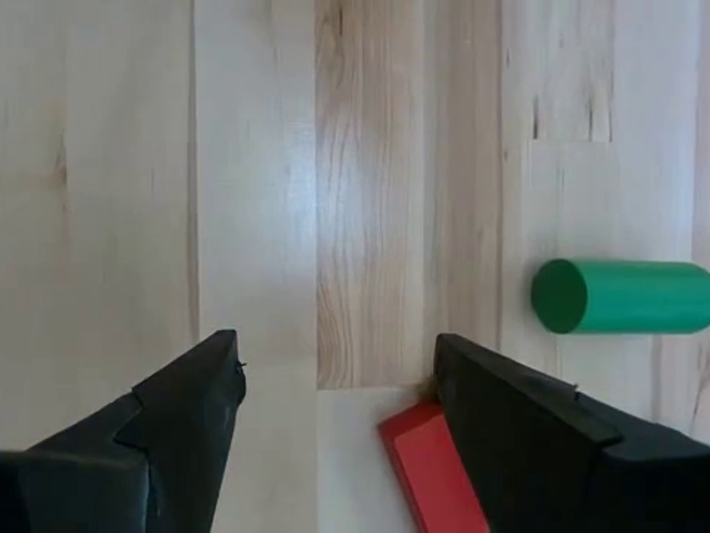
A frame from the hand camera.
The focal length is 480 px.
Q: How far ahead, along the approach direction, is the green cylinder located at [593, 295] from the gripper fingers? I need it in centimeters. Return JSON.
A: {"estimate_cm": 6.2}
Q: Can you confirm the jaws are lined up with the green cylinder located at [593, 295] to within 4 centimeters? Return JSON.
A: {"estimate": false}
